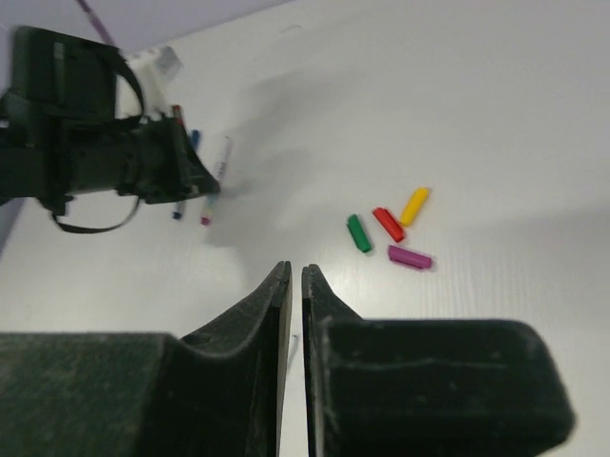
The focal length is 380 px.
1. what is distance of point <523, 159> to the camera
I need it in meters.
0.350 m
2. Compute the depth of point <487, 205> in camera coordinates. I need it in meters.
0.345 m
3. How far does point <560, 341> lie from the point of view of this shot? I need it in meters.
0.281 m
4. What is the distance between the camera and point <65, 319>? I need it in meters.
0.504 m
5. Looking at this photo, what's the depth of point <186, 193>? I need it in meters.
0.396 m
